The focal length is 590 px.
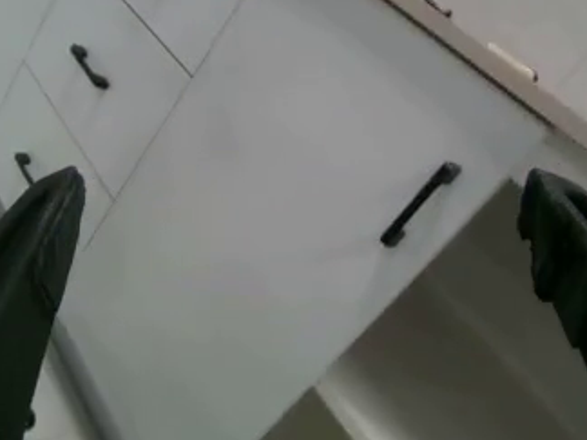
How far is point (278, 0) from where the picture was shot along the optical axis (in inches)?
27.21

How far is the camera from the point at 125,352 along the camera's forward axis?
84.7 centimetres

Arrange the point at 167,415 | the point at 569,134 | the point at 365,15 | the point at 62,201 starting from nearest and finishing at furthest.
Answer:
the point at 62,201 → the point at 569,134 → the point at 365,15 → the point at 167,415

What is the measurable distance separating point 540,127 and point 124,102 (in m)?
0.60

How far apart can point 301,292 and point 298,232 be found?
0.07m

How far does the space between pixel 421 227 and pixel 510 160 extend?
4.04 inches

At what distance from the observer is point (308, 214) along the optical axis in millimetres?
658

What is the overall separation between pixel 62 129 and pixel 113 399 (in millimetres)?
455

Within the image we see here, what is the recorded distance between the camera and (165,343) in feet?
2.61

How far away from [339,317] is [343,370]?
0.08m

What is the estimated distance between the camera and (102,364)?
884mm

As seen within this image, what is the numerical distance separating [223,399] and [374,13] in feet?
1.58

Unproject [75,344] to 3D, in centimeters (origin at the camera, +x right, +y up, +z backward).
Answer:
(-35.4, -20.1, -93.3)

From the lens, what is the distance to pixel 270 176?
692mm

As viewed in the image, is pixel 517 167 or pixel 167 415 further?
pixel 167 415

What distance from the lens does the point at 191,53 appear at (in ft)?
2.57

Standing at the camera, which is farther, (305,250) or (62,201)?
(305,250)

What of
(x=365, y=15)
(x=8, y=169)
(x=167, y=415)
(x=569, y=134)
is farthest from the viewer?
(x=8, y=169)

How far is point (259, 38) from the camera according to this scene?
708 millimetres

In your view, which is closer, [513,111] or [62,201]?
[62,201]

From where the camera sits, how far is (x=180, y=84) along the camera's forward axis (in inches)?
31.30

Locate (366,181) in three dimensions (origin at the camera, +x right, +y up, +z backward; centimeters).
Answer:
(7.3, 3.9, -61.4)

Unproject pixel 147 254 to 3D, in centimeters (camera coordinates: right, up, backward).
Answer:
(-21.0, -4.9, -82.6)
